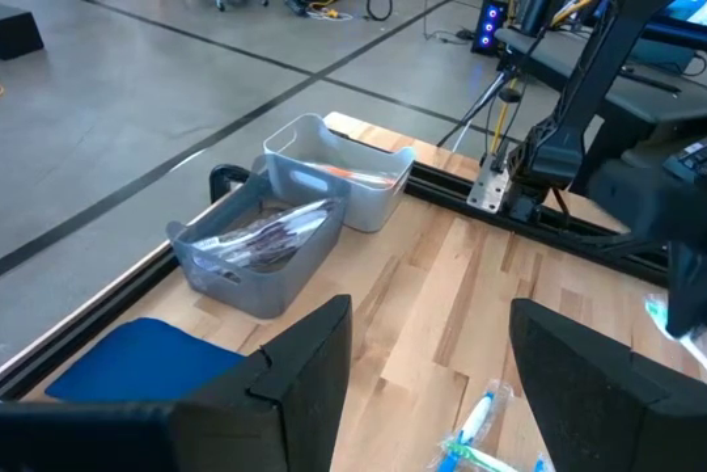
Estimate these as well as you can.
the grey bin at column 253, row 243 sideways correction (cm; positive means left) ... 17.7
fingertip plane to the grey bin at column 253, row 243 (cm) ... 37.1
